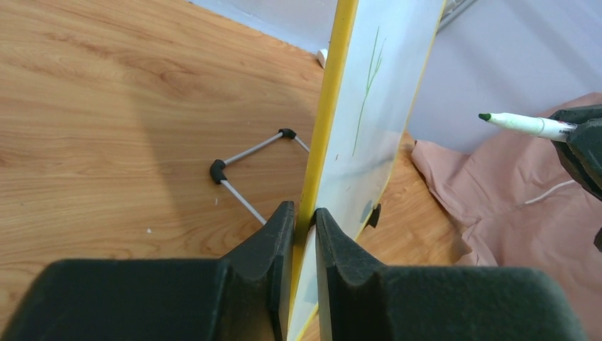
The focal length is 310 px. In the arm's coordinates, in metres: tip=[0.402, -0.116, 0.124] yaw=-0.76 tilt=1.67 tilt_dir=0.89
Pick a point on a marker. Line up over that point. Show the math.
Marker: pixel (544, 128)
Going straight down, the gripper lands at: (305, 211)
Gap right in the image ~ 0.077 m
Gap up in the image ~ 0.033 m
Image right, in the arm's axes = (cos(yaw), sin(yaw)) = (cos(-0.76), sin(-0.76)) = (0.725, -0.689)
Image up, in the arm's axes = (-sin(yaw), cos(yaw)) = (0.689, 0.725)
Move = gap right * image right + gap up * image up = 0.077 * (0.725, -0.689) + 0.033 * (0.689, 0.725) = (0.079, -0.029) m
Goal = tip + move = (0.402, -0.116) + (0.079, -0.029) = (0.481, -0.145) m
Length of the move = sqrt(0.079**2 + (-0.029)**2) = 0.084 m
Lined up before moving (within 0.02 m)? 0.084 >= 0.02, so no
